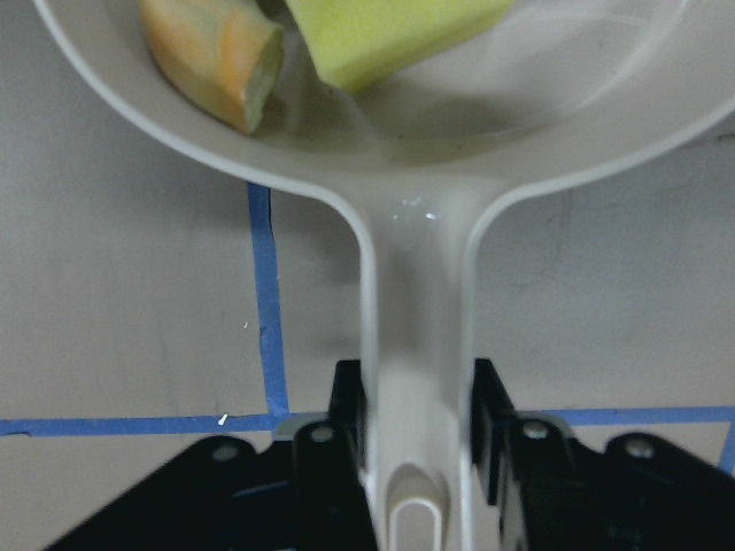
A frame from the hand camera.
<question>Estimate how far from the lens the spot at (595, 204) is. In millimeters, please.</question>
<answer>229 millimeters</answer>
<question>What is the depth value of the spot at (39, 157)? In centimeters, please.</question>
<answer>21 centimeters</answer>
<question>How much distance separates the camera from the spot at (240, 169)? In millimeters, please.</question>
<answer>144 millimeters</answer>
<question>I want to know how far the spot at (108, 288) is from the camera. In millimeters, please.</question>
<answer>233 millimeters</answer>
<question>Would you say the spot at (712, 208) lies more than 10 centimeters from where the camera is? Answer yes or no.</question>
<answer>yes</answer>
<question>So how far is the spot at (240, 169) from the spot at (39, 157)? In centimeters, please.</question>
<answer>12 centimeters</answer>
